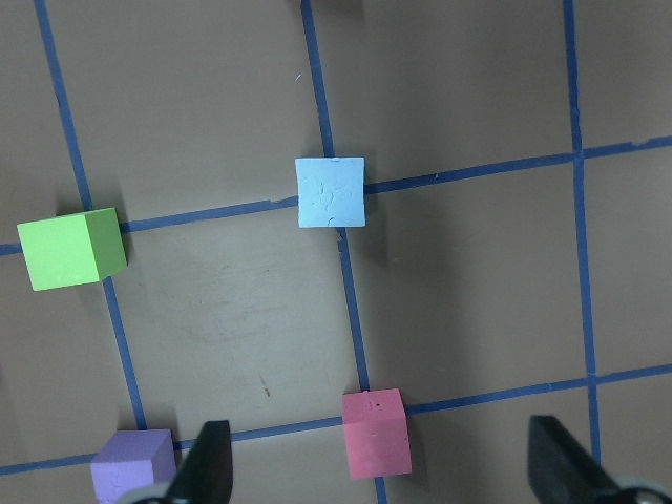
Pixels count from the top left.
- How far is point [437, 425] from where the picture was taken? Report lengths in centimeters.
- 52.4 centimeters
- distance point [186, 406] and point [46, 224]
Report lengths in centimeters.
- 23.0 centimeters
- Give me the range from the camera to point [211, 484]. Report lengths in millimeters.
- 123 millimeters
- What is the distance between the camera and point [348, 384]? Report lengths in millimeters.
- 514 millimeters
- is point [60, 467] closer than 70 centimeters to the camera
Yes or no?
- Yes
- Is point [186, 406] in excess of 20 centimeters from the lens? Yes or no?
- Yes
